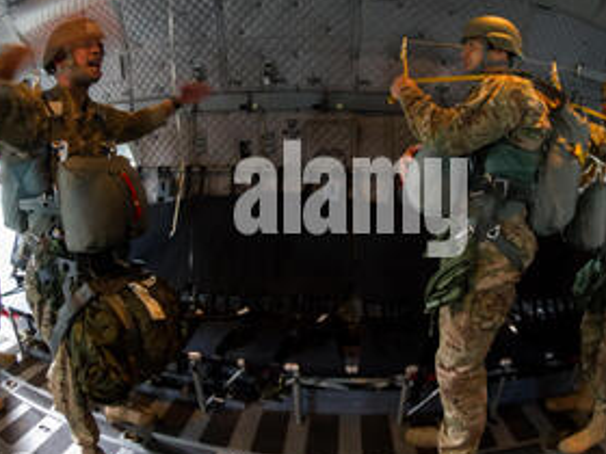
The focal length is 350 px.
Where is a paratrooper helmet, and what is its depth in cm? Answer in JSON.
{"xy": [70, 39], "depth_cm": 121.7}
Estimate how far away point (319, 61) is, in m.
1.82
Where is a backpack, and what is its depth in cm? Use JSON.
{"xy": [559, 174], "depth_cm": 131.7}
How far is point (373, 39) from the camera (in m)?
1.78
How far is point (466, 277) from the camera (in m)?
1.33
